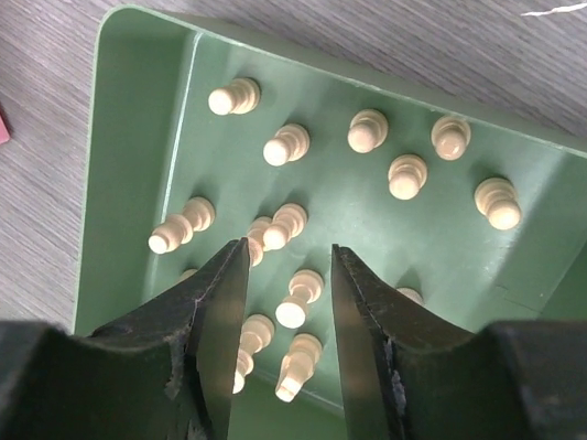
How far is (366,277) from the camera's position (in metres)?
0.109

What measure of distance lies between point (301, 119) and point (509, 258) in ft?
0.359

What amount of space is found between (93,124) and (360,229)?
0.398 ft

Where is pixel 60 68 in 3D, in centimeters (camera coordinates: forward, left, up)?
(22.0, 12.1, 7.8)

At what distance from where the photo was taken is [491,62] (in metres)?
0.162

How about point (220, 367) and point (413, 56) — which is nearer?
point (220, 367)

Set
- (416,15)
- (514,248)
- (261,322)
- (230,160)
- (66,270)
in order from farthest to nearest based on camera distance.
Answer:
1. (66,270)
2. (261,322)
3. (230,160)
4. (514,248)
5. (416,15)

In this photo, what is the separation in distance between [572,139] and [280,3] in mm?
123

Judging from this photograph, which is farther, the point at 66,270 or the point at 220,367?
the point at 66,270

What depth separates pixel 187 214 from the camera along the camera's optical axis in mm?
207

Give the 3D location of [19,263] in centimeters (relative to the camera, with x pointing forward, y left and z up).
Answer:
(28.3, 18.0, -2.8)

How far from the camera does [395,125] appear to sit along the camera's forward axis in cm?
18.0

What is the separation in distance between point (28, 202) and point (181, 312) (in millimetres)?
226

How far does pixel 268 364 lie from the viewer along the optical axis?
0.813 ft

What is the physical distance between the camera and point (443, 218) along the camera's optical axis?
0.189 m

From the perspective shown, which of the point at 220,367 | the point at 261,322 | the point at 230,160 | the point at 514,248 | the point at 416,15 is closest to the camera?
the point at 220,367

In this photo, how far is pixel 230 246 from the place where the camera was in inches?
5.44

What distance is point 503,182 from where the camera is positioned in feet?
0.559

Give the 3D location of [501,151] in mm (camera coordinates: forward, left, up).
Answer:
(171, -84, 27)

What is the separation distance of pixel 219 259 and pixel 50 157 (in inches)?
6.82

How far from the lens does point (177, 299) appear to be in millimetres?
94

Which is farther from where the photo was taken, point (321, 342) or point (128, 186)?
point (321, 342)

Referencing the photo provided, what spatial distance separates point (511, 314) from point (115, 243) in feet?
0.605
